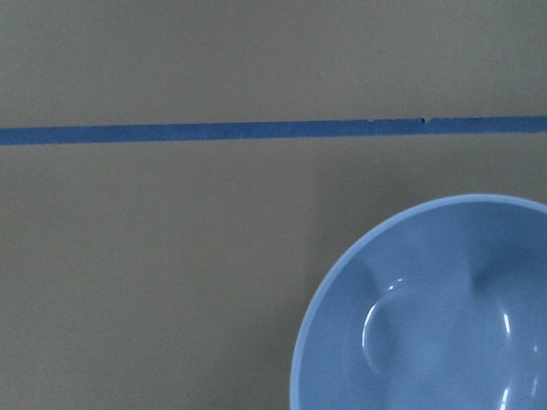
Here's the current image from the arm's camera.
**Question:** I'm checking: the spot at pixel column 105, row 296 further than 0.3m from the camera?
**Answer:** no

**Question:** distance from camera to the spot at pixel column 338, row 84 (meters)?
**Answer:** 0.229

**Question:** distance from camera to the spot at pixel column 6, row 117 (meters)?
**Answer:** 0.223

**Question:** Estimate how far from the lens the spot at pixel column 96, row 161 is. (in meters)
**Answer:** 0.222

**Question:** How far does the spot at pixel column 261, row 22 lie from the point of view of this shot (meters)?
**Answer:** 0.230

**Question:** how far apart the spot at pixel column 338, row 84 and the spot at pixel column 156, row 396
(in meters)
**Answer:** 0.201

